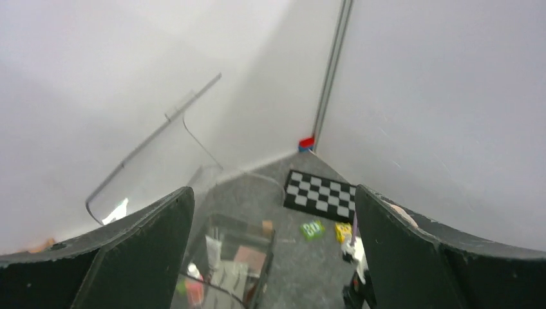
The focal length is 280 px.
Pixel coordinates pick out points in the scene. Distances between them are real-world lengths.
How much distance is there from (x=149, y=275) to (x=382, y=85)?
0.916m

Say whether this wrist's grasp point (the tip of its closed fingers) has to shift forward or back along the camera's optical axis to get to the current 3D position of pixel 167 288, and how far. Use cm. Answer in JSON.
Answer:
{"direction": "back", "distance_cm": 3.9}

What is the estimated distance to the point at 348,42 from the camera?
946 mm

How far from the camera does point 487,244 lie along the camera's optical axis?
72 millimetres

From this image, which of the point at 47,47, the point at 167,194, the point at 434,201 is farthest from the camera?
the point at 167,194

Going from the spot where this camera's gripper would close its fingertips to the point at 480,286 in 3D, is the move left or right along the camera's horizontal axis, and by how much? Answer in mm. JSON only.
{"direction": "right", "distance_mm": 44}

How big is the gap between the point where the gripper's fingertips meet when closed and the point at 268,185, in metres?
0.878

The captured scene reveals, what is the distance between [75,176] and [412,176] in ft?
3.172

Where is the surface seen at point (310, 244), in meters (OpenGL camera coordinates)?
(0.099, -0.270, -0.844)

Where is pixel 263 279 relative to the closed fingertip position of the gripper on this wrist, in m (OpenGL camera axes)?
(-0.032, -0.289, -0.536)

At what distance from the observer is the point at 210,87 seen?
0.792 meters

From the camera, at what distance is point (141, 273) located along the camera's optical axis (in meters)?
0.089

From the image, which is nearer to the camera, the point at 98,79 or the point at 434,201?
the point at 98,79

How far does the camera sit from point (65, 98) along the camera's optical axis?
59.8 cm

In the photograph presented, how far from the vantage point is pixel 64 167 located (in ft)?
2.219

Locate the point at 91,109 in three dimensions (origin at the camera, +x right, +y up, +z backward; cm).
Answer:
(-43.2, 10.7, -64.1)

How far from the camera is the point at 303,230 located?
864 mm

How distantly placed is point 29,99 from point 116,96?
15.8cm

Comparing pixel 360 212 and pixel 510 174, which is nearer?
pixel 360 212

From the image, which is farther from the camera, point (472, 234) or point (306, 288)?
point (472, 234)

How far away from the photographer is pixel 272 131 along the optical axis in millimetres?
1052

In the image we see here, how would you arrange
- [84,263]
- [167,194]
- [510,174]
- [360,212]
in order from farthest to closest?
[167,194], [510,174], [360,212], [84,263]

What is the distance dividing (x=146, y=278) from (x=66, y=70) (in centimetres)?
65.7

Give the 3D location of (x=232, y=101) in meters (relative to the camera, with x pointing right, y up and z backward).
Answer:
(-0.141, 0.167, -0.865)

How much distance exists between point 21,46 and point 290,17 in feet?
2.066

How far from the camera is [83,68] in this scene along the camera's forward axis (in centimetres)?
58.7

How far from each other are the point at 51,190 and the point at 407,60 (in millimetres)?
1012
